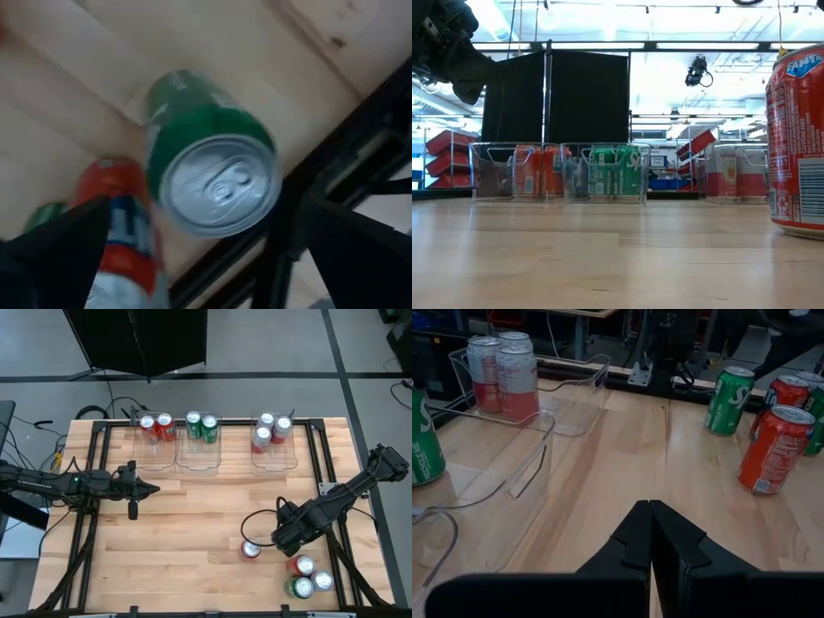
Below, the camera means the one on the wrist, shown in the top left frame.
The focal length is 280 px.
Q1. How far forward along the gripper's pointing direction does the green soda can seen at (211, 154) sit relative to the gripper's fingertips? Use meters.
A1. roughly 0.009 m

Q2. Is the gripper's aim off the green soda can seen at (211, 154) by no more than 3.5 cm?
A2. yes

